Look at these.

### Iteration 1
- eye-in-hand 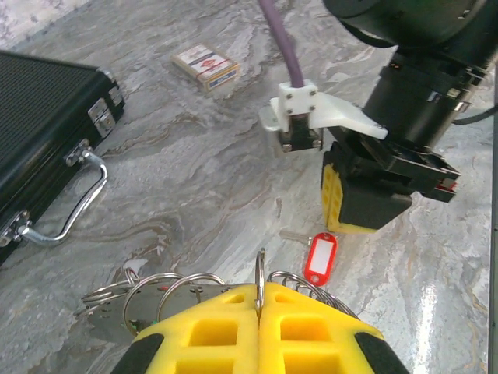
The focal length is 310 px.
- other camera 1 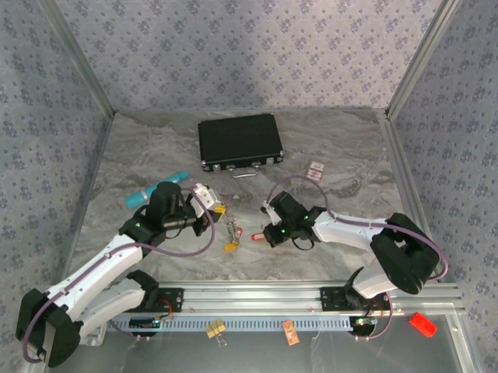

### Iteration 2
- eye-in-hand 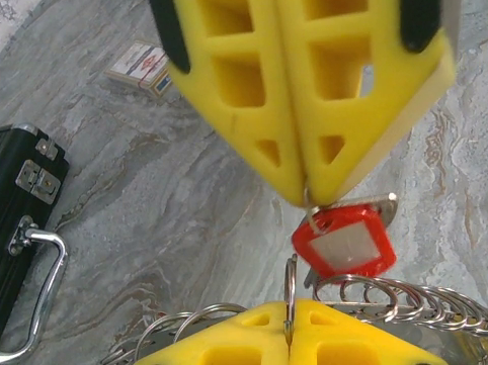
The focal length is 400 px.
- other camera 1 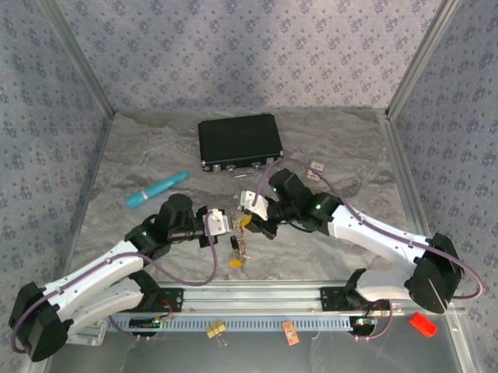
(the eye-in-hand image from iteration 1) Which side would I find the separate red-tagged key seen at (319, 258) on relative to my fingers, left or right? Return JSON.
{"result": "right"}

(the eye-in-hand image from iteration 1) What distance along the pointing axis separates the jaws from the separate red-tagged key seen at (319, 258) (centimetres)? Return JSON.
{"result_cm": 15.3}

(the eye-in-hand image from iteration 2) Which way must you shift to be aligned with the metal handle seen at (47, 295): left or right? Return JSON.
{"result": "left"}

